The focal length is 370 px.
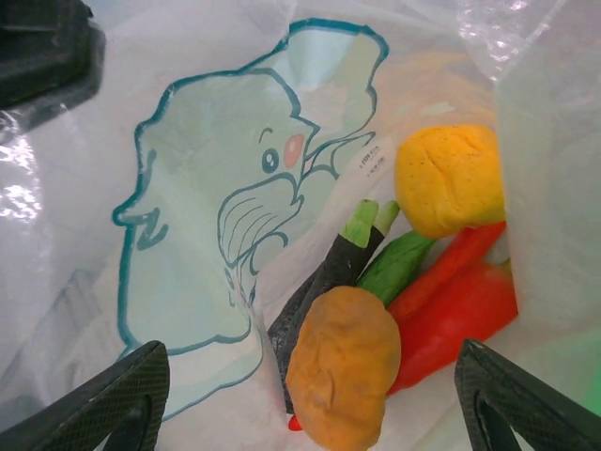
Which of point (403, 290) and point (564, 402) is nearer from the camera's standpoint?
point (564, 402)

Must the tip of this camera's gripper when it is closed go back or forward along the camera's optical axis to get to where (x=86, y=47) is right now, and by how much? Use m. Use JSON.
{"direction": "back", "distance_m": 0.030}

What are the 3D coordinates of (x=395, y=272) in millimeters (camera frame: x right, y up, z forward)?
(62, -31, 250)

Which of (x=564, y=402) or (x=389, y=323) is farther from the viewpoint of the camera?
(x=389, y=323)

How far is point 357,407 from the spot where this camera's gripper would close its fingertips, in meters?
0.121

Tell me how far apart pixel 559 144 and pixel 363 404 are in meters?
0.239

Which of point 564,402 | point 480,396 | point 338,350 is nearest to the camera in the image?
point 564,402

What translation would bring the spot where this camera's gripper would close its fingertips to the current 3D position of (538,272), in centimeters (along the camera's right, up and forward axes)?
(16.0, 0.2, 15.6)

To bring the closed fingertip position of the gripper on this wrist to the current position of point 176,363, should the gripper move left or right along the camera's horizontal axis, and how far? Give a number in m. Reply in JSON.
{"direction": "left", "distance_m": 0.125}

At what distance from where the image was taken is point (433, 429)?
248 mm

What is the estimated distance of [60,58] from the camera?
6.2cm

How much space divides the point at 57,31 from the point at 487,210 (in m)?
0.216

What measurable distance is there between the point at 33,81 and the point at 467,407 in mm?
112

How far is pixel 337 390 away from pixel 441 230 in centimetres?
11.6

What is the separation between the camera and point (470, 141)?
22.2 cm

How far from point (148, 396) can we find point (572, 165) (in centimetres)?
30.5

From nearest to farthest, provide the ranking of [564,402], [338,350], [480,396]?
[564,402] → [480,396] → [338,350]

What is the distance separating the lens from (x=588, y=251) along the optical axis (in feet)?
0.787

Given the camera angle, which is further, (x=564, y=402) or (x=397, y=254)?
(x=397, y=254)

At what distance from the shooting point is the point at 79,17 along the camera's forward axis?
65mm

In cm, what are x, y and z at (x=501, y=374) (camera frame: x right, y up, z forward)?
(4.0, -3.0, 7.3)

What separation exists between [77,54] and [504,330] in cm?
27.6

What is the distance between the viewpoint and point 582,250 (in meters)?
0.242

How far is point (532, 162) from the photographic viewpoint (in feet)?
0.920

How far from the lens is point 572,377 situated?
22.1 cm

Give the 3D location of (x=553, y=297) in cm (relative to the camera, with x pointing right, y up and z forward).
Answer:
(16.6, -4.7, 24.1)

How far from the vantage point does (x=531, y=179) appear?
0.276 meters
